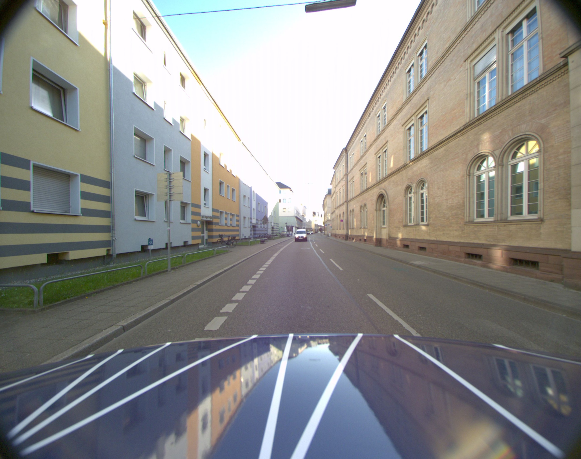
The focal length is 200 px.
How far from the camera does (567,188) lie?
5.42 meters

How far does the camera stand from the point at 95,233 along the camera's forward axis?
7.23 metres

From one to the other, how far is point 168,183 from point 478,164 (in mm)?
11967

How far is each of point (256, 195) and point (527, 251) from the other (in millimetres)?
28760

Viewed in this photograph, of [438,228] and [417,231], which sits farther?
[417,231]

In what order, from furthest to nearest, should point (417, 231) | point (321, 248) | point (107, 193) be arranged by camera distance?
point (321, 248) → point (417, 231) → point (107, 193)

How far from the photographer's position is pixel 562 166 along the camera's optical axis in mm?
5508

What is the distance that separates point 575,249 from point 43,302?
1192cm

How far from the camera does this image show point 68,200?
656 cm

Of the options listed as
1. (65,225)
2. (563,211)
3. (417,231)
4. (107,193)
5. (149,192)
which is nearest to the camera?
(563,211)

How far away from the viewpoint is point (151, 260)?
9924mm

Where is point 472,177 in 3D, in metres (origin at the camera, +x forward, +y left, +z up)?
(8.55, -7.59, 2.25)

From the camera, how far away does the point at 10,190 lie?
5032 millimetres

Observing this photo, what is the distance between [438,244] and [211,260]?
39.0 feet

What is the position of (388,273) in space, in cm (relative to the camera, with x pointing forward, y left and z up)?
(830, -393, -169)

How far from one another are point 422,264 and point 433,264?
46 cm

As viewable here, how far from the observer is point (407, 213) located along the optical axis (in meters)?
13.9

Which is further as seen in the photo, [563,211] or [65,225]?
[65,225]

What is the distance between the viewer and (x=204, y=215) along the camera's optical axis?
1546cm

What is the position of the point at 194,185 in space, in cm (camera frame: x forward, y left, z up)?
(1399, 663, 315)

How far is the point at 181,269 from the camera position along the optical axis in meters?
8.09

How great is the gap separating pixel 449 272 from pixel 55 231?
43.6ft

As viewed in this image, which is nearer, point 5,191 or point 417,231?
point 5,191
